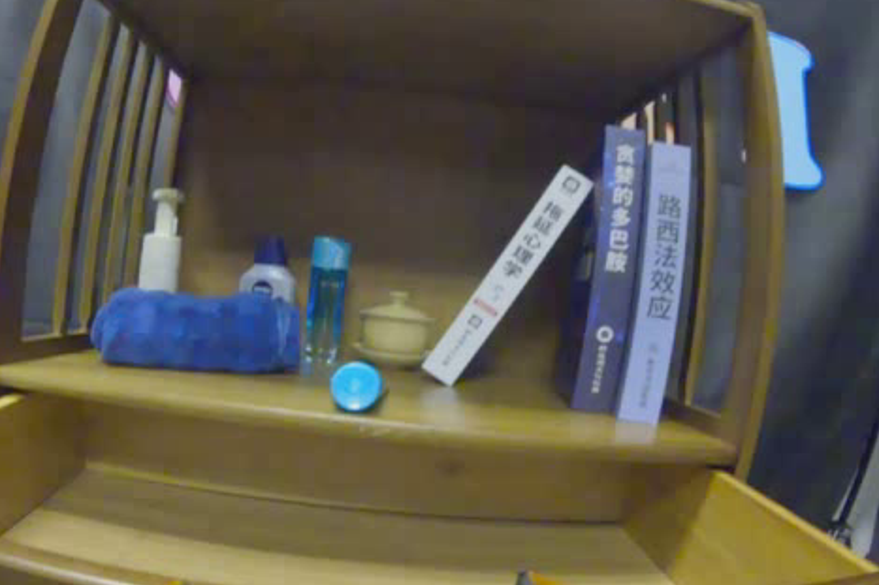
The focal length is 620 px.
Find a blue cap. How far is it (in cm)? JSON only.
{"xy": [356, 386], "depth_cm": 38.6}
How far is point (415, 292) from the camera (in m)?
0.71
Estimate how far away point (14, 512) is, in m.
0.37
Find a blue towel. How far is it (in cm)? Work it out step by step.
Location: (172, 330)
Edges: (91, 327), (300, 333)
Apparent size = √((300 − 91)² + (333 − 327)²) = 209 px
Real size ≈ 16.8 cm
Depth = focal length × real size ÷ apparent size = 620 × 16.8 ÷ 209 = 49.8 cm
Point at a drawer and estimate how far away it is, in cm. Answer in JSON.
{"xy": [14, 518], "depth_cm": 37.2}
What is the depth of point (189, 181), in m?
0.70
